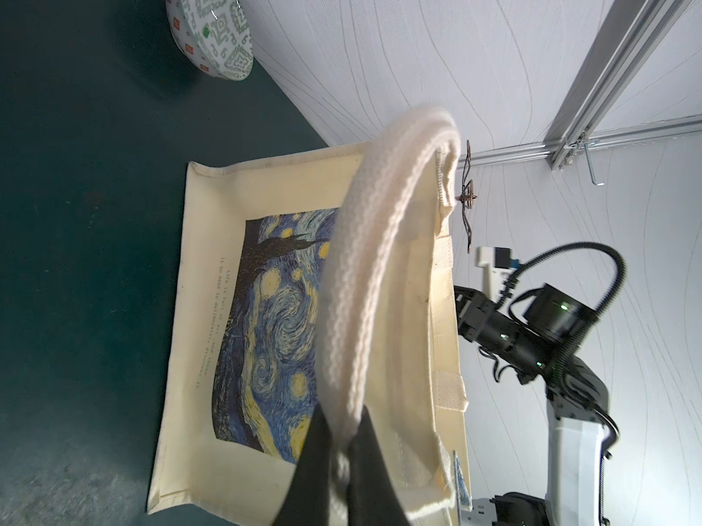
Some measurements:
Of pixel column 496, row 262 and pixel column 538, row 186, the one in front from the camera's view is pixel column 496, row 262.
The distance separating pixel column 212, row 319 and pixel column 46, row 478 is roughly 0.160 meters.
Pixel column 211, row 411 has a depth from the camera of 0.292 meters.
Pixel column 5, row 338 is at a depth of 0.196 meters.
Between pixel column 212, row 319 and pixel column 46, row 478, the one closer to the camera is pixel column 46, row 478.
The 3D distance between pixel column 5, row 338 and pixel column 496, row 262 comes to 0.525 meters.
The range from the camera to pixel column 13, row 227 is 0.202 meters.
